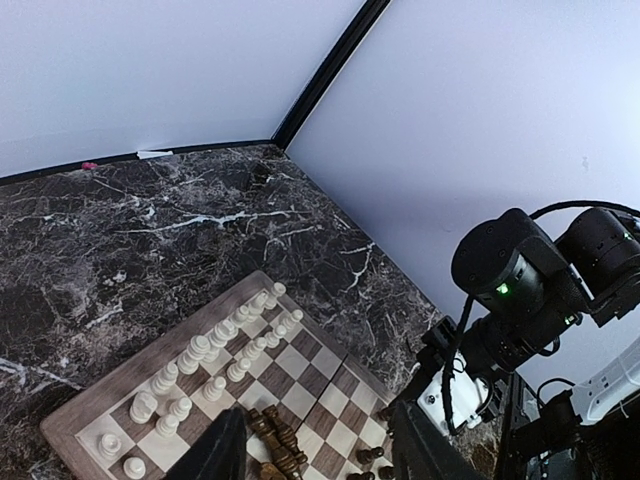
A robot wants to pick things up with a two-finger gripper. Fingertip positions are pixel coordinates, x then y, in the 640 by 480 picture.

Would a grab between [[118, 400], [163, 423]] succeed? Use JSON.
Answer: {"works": true}

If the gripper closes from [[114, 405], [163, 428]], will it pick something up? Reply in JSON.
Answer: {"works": true}

